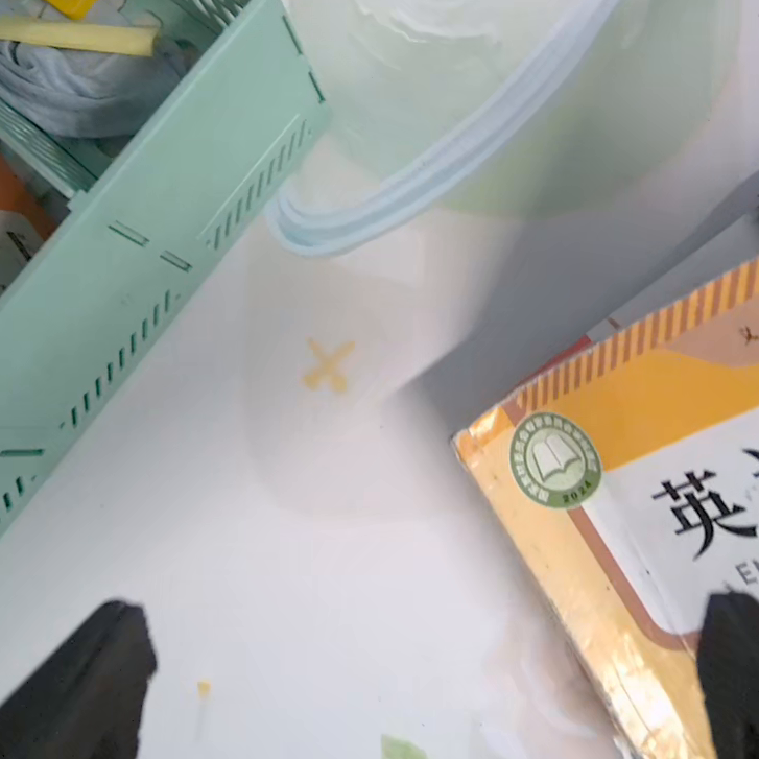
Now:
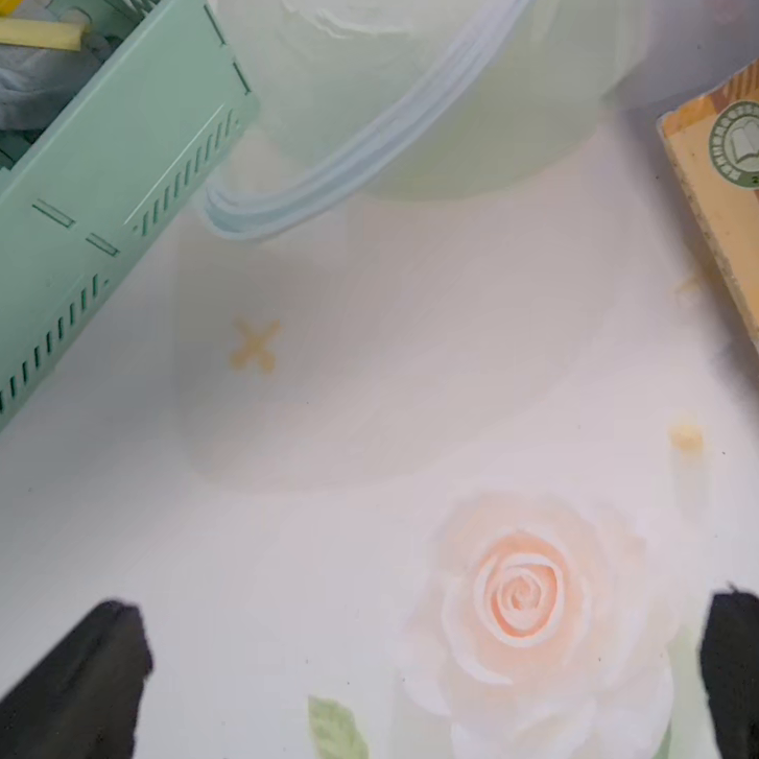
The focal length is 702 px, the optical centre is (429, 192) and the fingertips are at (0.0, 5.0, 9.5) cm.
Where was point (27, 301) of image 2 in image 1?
[102, 319]
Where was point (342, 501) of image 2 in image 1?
[414, 531]
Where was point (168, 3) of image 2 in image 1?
[247, 15]
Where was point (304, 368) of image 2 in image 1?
[375, 390]
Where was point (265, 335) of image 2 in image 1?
[338, 356]
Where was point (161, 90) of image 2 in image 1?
[236, 104]
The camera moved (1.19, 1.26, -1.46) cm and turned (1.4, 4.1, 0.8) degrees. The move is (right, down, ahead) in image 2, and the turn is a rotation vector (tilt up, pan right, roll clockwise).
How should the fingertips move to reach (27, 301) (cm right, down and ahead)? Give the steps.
Same point in image 1: (102, 319)
Lens distortion: small
With the camera's turn undone = (102, 319) rotated by (-1.4, -4.1, -0.8) degrees = (39, 347)
Parallax in y = 347 - 301 = 46 px
Pixels from centre = 347 - 192 = 155 px
Depth = (focal length * move down - pixels from centre * move ahead) / parallax = (702 * 1.26 - 155 * (-1.46)) / 46 = (884.52 - (-226.3)) / 46 = 1110.82 / 46 = 24.1 cm
Right of the camera ~ -13.8 cm
Down from the camera ~ 3.5 cm
From the fingertips = (right, down, depth) - fingertips = (-13.8, 3.5, 24.1) - (0.0, 5.0, 9.5) = (-13.8, -1.5, 14.6) cm
Between the fingers? no
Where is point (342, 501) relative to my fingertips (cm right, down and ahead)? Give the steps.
Same point in image 1: (414, 531)
Lens distortion: small
With the camera's turn undone = (414, 531) rotated by (-1.4, -4.1, -0.8) degrees = (368, 554)
Parallax in y = 554 - 501 = 53 px
Pixels from centre = 554 - 192 = 362 px
Depth = (focal length * move down - pixels from centre * move ahead) / parallax = (702 * 1.26 - 362 * (-1.46)) / 53 = (884.52 - (-528.52)) / 53 = 1413.04 / 53 = 26.7 cm
Right of the camera ~ -3.3 cm
Down from the camera ~ 10.9 cm
From the fingertips = (right, down, depth) - fingertips = (-3.3, 10.9, 26.7) - (0.0, 5.0, 9.5) = (-3.3, 5.9, 17.2) cm
Between the fingers? no
